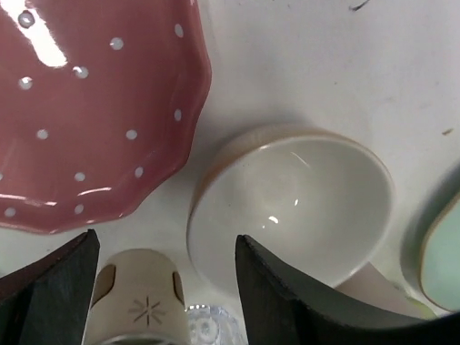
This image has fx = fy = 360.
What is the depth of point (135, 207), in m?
0.23
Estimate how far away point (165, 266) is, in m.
0.27
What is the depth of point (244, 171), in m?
0.24
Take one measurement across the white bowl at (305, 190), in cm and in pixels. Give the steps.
True span ≈ 11.0 cm
Edge pixels: (190, 215), (392, 198)
Span in pixels = √((392 - 190)² + (215 - 198)²) = 203 px
